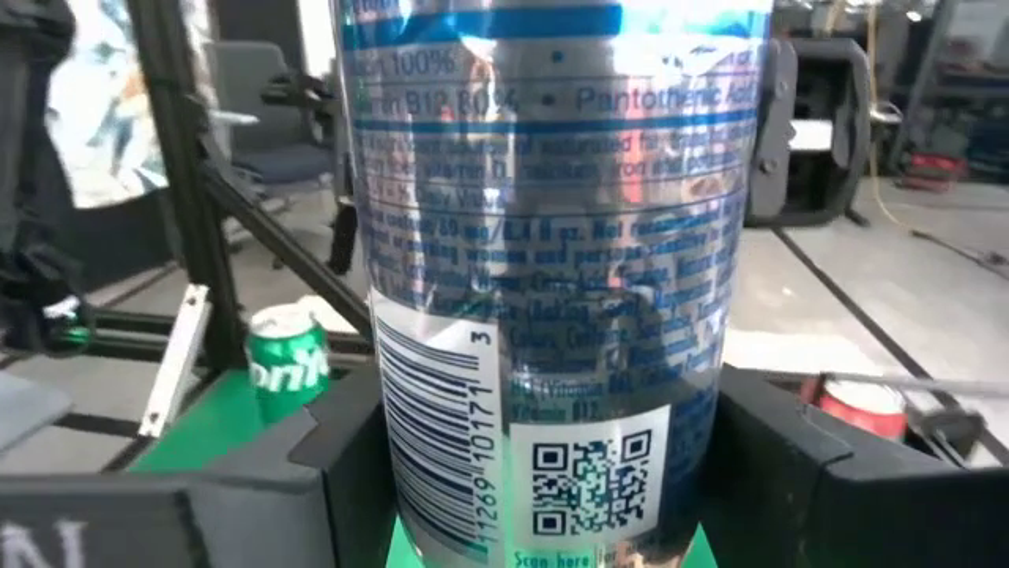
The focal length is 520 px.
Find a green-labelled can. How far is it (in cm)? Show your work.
Position in the image: (286, 344)
Edges: (251, 368), (325, 355)
Span in the image = sqrt((325 - 251)^2 + (368 - 355)^2) = 75 px
Actual span: about 6.1 cm
Distance = focal length * actual span / span in the image = 520 * 6.1 / 75 = 42.3 cm
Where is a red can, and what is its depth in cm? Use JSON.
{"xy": [867, 404], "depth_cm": 36.3}
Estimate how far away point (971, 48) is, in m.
3.759
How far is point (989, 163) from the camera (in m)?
4.225
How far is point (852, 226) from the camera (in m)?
3.707
